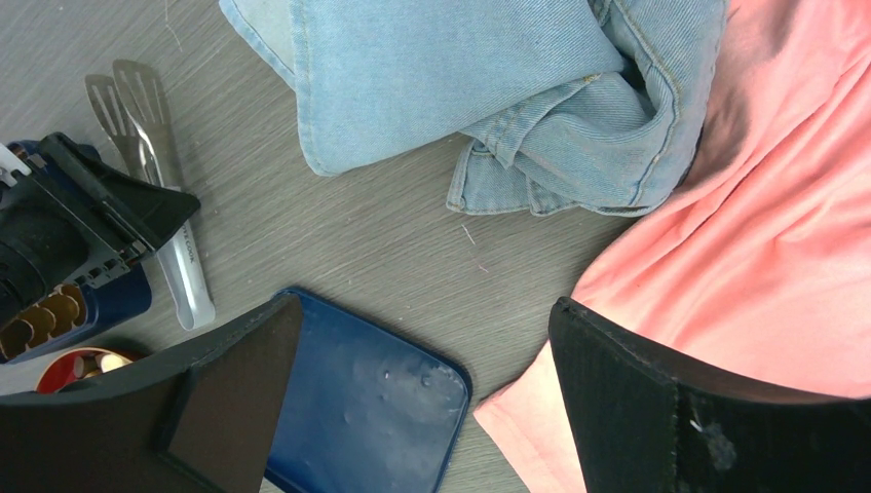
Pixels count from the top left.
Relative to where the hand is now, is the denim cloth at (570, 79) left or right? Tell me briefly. From what I can see, right.
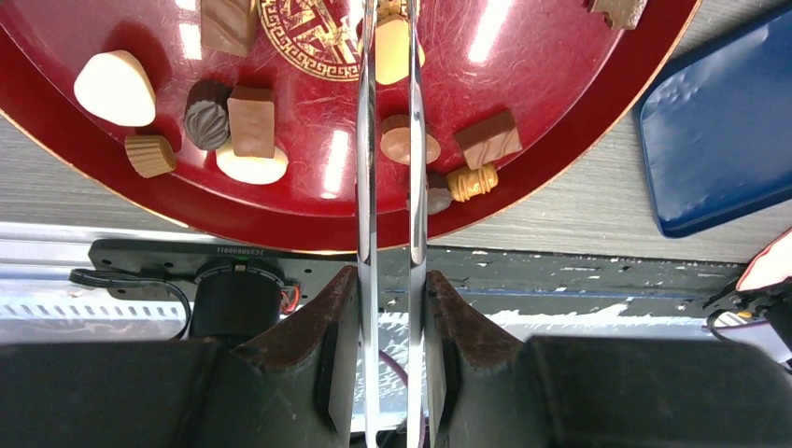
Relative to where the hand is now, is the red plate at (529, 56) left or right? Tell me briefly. From what I can see, right.
